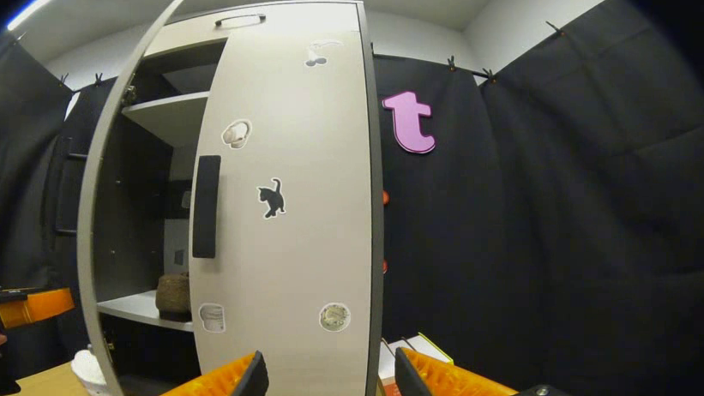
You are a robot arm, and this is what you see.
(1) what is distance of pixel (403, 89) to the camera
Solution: 40.1 inches
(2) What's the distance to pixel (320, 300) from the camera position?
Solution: 13.2 inches
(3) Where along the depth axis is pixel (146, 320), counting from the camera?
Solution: 12.8 inches
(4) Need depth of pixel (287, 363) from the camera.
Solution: 12.0 inches
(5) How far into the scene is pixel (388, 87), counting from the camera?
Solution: 39.8 inches
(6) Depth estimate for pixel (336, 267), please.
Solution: 13.8 inches
